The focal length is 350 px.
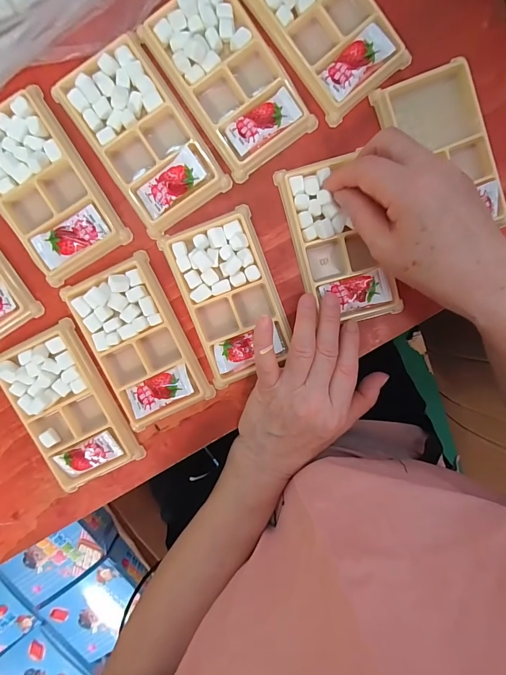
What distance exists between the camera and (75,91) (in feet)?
0.893

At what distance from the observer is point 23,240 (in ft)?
0.935

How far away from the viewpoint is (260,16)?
0.271 m

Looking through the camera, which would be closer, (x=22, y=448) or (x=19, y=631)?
(x=22, y=448)

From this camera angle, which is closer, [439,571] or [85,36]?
[439,571]

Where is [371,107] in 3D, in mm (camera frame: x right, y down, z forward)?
(97, -188, 289)

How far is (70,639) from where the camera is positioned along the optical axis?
2.088 ft

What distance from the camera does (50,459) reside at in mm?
308

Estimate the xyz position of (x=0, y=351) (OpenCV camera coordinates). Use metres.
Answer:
(-0.221, 0.012, 0.308)

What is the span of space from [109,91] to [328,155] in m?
0.180

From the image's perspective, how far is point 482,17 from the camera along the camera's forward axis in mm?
284

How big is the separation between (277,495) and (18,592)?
60.8 centimetres

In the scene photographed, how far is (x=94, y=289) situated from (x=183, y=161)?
0.413ft

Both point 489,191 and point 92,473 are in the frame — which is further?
point 92,473

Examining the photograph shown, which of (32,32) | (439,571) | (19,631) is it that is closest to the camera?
(439,571)

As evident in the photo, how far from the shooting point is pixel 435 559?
211 millimetres

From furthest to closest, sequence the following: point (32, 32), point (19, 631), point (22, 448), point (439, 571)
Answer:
point (19, 631) > point (22, 448) > point (32, 32) > point (439, 571)

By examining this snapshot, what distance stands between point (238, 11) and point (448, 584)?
0.415 metres

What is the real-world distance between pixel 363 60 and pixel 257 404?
283 mm

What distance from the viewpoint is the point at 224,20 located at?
0.885ft

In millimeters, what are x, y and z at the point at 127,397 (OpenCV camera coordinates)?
(-109, 52, 305)

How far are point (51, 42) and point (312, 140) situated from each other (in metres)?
0.211

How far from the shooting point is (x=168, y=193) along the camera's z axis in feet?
0.933
